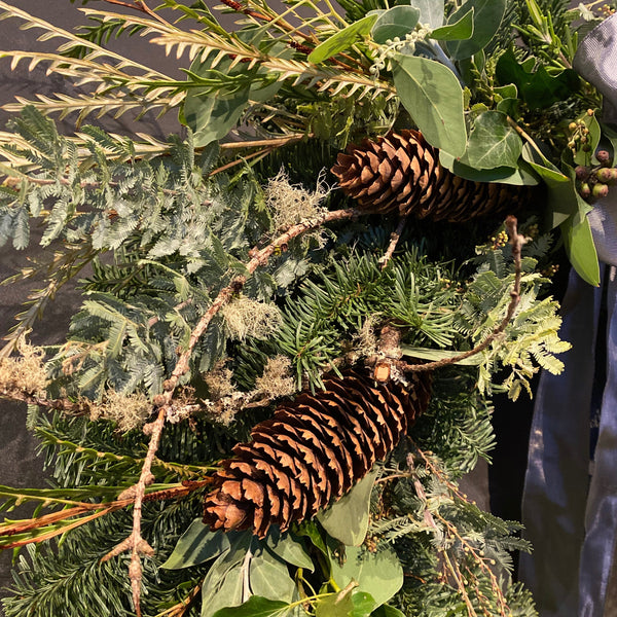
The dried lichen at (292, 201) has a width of 0.032 m.
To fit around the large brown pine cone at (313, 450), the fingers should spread 0.055 m.
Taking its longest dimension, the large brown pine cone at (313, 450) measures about 0.138 m.
